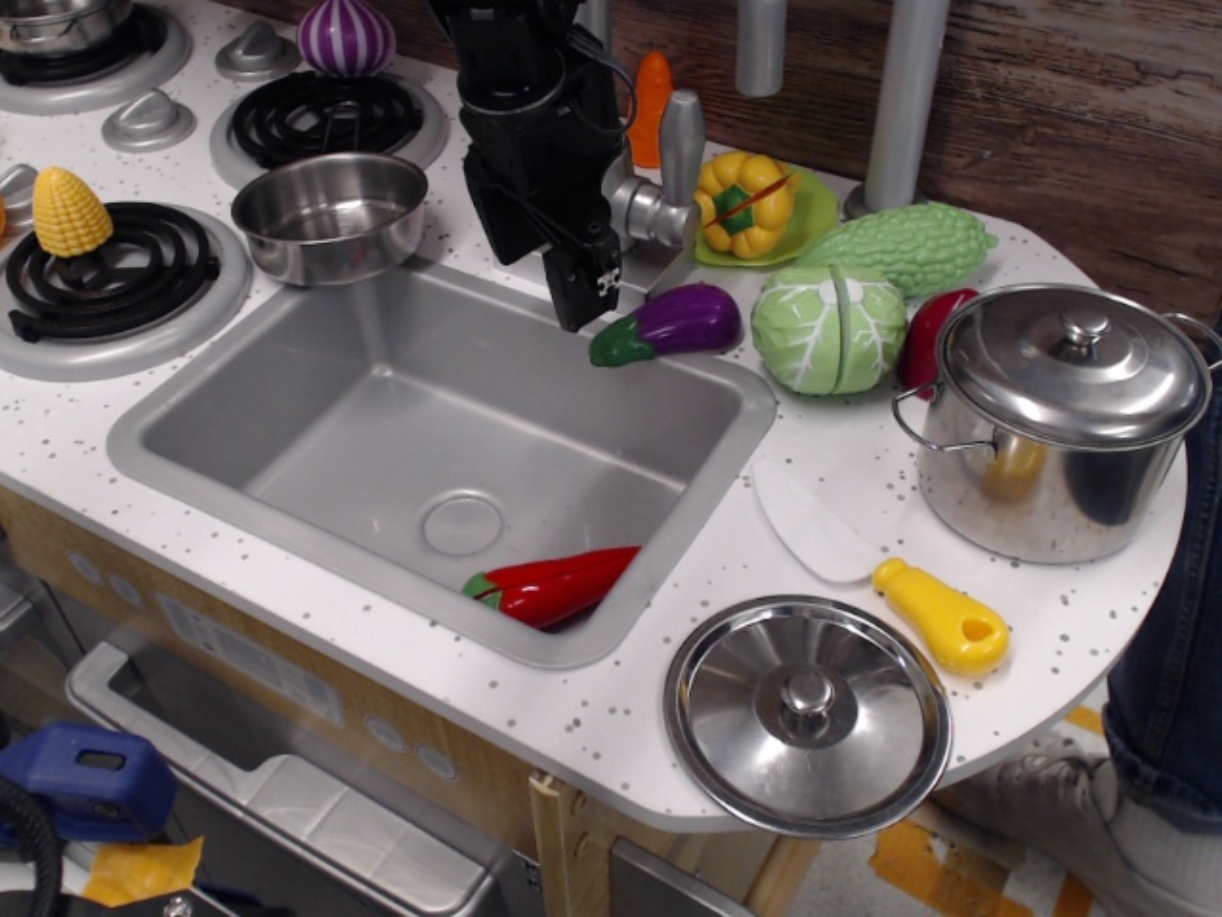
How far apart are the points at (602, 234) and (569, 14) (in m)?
0.077
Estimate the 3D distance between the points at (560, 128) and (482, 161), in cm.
6.1
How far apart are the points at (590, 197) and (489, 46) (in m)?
0.071
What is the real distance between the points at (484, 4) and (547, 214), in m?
0.082
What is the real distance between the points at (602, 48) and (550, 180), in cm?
5.2
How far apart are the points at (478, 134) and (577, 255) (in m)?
0.070
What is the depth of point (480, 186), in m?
0.484
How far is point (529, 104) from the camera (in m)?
0.409
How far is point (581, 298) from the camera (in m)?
0.482
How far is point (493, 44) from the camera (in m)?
0.395
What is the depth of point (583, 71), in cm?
41.9
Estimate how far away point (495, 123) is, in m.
0.428
